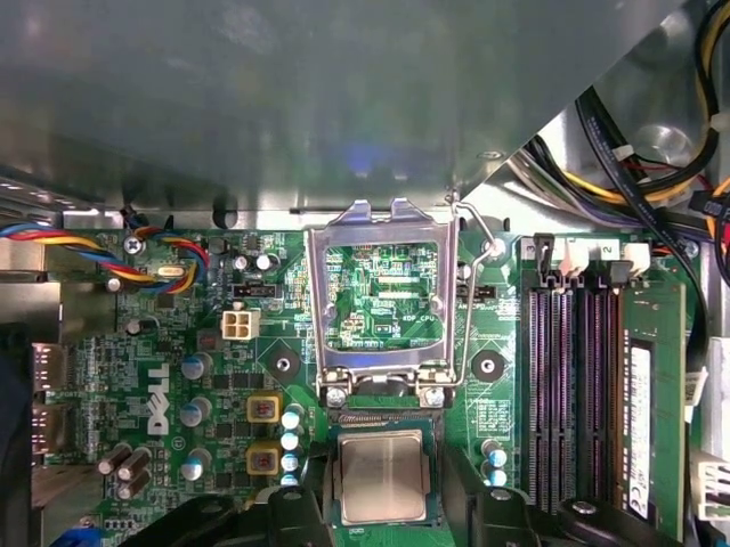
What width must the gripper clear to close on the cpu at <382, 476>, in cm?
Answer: 2.8 centimeters.
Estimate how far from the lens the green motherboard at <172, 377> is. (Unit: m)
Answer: 0.166 meters.
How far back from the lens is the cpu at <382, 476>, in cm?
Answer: 15.7 centimeters.
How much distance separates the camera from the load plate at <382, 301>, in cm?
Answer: 16.7 centimeters.
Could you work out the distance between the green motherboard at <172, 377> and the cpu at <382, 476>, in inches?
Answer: 3.3 inches.
